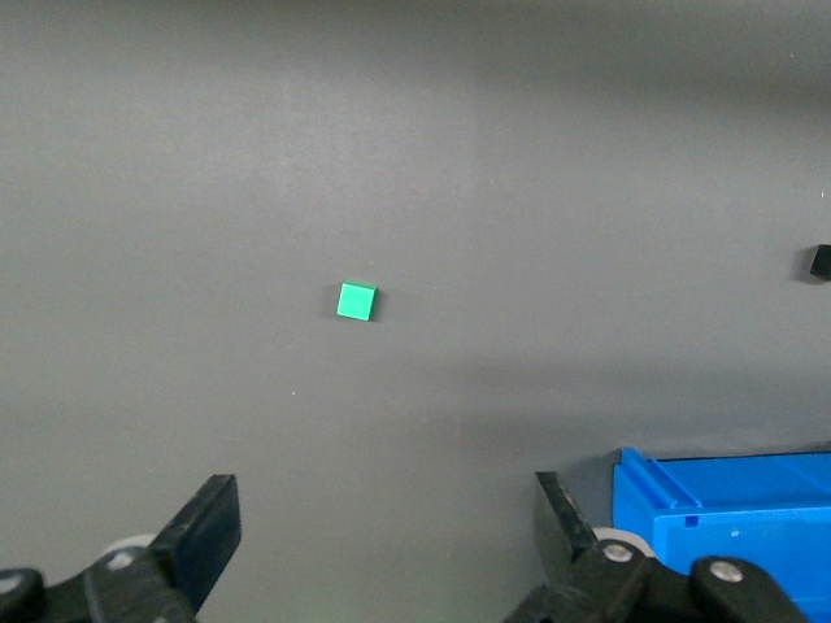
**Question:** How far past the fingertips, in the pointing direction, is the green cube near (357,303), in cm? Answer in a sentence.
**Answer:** Only counting the approach direction, the green cube near (357,303) is forward of the fingertip plane by 40.3 cm.

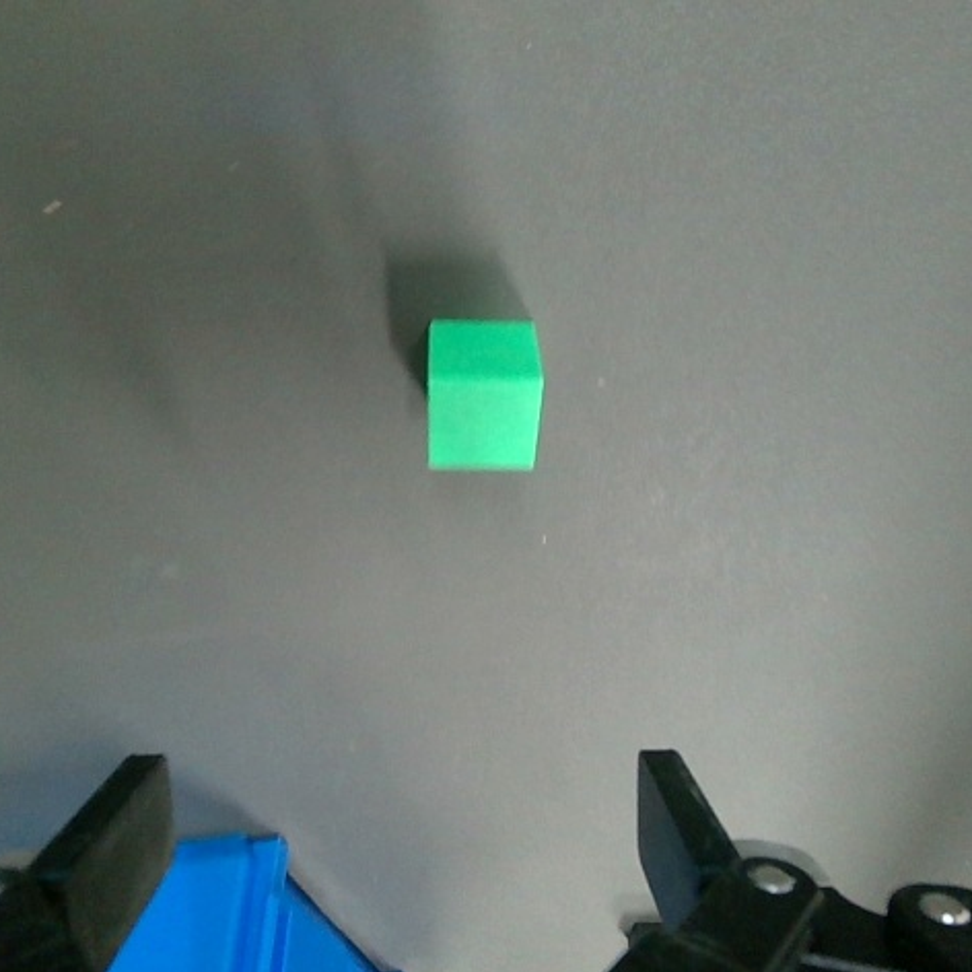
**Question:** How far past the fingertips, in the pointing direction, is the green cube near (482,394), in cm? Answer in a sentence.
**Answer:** Only counting the approach direction, the green cube near (482,394) is forward of the fingertip plane by 8.4 cm.

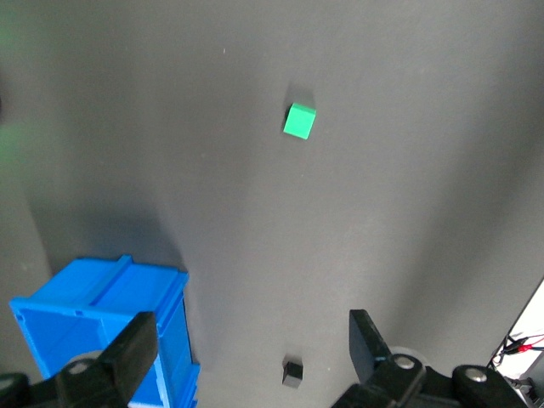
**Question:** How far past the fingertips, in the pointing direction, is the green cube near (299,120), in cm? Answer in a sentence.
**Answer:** Only counting the approach direction, the green cube near (299,120) is forward of the fingertip plane by 30.1 cm.

